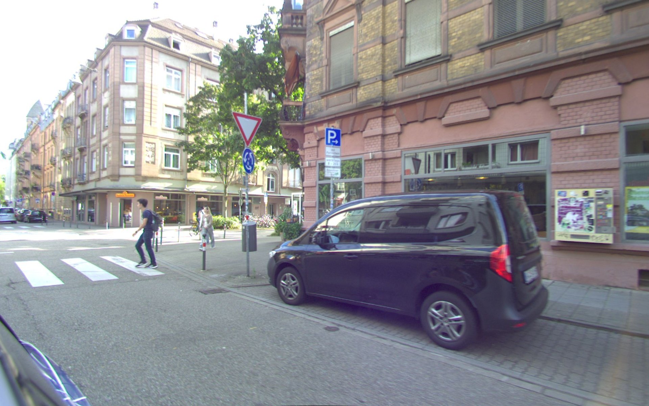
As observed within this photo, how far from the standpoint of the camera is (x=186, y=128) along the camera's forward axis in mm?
25724

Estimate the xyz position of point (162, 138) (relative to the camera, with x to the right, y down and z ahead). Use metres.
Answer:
(-14.02, -5.50, 30.07)

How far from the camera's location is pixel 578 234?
659cm

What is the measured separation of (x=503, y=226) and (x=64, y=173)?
5258 centimetres

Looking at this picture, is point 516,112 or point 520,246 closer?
point 520,246

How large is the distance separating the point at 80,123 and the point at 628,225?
4636 centimetres

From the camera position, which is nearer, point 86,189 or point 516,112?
point 516,112

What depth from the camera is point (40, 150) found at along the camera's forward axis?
57.6m

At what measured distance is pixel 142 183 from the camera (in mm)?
28851

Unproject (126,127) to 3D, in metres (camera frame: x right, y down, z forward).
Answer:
(-16.53, -6.17, 28.89)

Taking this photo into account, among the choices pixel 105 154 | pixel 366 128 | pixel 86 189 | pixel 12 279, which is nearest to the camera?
pixel 12 279

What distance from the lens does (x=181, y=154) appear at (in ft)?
103

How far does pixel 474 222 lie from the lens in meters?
3.75

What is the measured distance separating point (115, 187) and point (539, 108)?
95.9ft

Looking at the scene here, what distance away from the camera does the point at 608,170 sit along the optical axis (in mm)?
6533

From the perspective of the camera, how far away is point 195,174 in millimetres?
32115

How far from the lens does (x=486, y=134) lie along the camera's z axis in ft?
26.3

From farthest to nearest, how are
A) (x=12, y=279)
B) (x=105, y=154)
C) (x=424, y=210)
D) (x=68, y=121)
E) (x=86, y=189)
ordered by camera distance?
1. (x=68, y=121)
2. (x=86, y=189)
3. (x=105, y=154)
4. (x=12, y=279)
5. (x=424, y=210)

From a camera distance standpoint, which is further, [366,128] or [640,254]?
[366,128]

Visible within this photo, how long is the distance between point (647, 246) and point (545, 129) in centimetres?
279

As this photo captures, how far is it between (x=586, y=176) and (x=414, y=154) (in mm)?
4196

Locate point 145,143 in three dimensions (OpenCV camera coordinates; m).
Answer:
(-14.95, -4.88, 28.92)

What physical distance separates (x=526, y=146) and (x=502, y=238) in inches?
410
